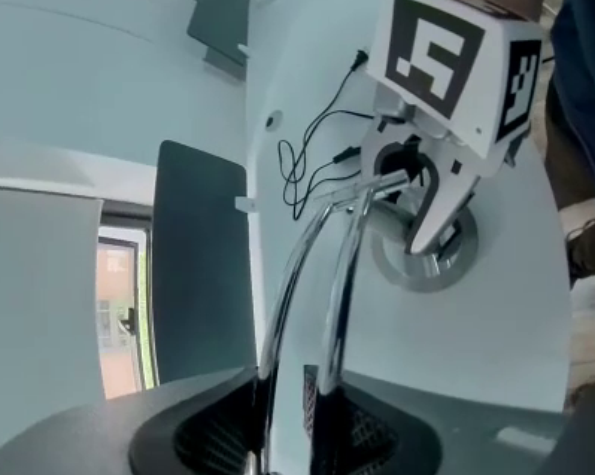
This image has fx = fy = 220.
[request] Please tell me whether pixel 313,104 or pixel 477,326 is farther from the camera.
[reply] Comparing pixel 313,104 with pixel 477,326, the object at greater depth is pixel 313,104.
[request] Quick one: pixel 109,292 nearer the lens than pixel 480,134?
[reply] no
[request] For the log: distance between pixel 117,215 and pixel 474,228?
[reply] Between pixel 117,215 and pixel 474,228, the distance is 90.5 cm.
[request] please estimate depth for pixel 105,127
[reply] Pixel 105,127 sits 41.7 cm from the camera.
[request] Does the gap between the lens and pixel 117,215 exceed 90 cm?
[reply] no
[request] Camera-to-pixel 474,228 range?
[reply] Pixel 474,228 is at a depth of 26.6 cm.
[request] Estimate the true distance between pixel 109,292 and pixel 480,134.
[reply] The real-world distance between pixel 109,292 and pixel 480,134 is approximately 113.3 cm.
